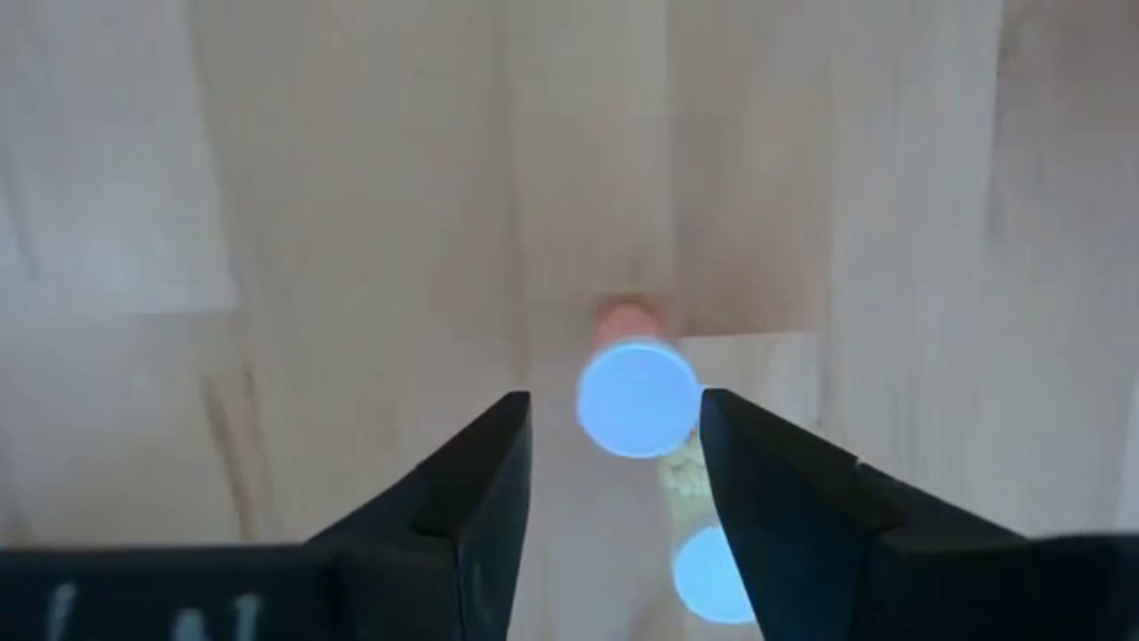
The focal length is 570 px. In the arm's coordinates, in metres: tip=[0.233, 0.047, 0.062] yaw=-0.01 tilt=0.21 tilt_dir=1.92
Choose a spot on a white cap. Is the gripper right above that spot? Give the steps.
White cap: at (639, 396)
Spot straight below the gripper: (623, 411)
Offset right in the picture ≈ 0.003 m
Offset up in the picture ≈ 0.003 m
Picture right, in the arm's axes = (cos(yaw), sin(yaw)) = (cos(-0.01), sin(-0.01)) = (1.000, -0.010)
Picture up, in the arm's axes = (-sin(yaw), cos(yaw)) = (0.010, 1.000)
Move = offset right × picture right + offset up × picture up = 0.003 × (1.000, -0.010) + 0.003 × (0.010, 1.000) = (0.003, 0.003) m
Target = tip + move = (0.233, 0.047) + (0.003, 0.003) = (0.236, 0.050) m
Length of the move = √(0.003² + 0.003²) = 0.004 m
Lined up (within 0.02 m)? 0.004 < 0.02, so yes
